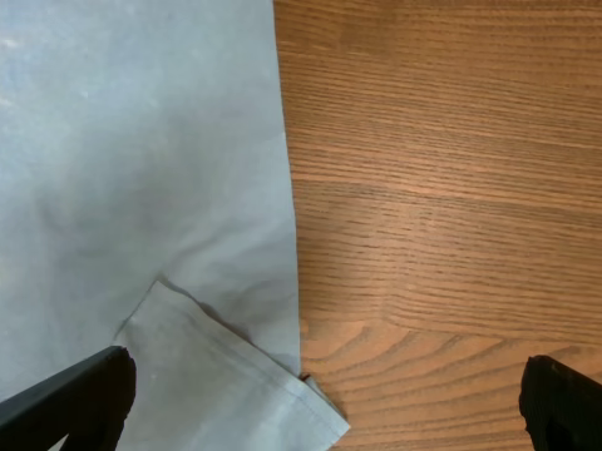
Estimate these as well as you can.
> Depth to the spot at pixel (x=532, y=41), please. No need to be exact. Answer in a sentence.
The range from the camera to the spot at pixel (x=532, y=41) is 10 in.
> How far apart, point to point, are the spot at pixel (x=346, y=29) and the spot at pixel (x=146, y=367)? No need to be exact. Reply in plain English.
Straight-line distance, the spot at pixel (x=346, y=29) to the spot at pixel (x=146, y=367): 9 in.
> camera to the spot at pixel (x=346, y=29) longer than camera to the spot at pixel (x=527, y=392)?
yes
